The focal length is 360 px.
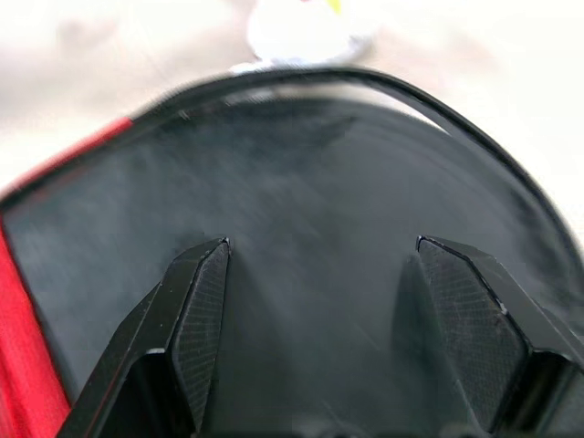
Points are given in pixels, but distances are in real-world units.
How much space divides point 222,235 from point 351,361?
0.170 ft

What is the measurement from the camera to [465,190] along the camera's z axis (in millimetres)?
127

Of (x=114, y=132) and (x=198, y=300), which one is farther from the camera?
(x=114, y=132)

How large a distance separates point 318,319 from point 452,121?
0.315 feet

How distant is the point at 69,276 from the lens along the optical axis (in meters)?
0.100

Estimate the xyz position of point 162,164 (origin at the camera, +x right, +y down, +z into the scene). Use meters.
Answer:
(-0.042, -0.018, 0.120)

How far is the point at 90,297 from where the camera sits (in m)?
0.097

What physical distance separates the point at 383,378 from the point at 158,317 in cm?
6.0

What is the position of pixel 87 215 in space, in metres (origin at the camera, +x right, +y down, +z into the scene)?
(-0.061, -0.001, 0.109)

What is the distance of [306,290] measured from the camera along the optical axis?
0.104m

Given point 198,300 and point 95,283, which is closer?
point 198,300

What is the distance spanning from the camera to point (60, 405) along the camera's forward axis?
0.276ft

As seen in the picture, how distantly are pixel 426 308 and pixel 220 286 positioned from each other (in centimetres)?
5.7

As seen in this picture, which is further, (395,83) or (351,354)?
(395,83)

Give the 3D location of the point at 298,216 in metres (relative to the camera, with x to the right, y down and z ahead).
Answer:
(0.003, -0.001, 0.115)

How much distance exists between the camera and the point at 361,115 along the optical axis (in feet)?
0.455

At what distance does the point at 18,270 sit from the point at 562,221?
0.174m

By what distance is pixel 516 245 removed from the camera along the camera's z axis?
0.118 metres

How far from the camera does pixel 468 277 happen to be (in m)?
0.076

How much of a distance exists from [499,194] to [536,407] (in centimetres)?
8.3

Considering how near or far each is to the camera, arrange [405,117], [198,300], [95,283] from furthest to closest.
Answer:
[405,117]
[95,283]
[198,300]

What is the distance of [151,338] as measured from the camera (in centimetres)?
6.1

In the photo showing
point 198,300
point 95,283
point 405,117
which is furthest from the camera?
point 405,117
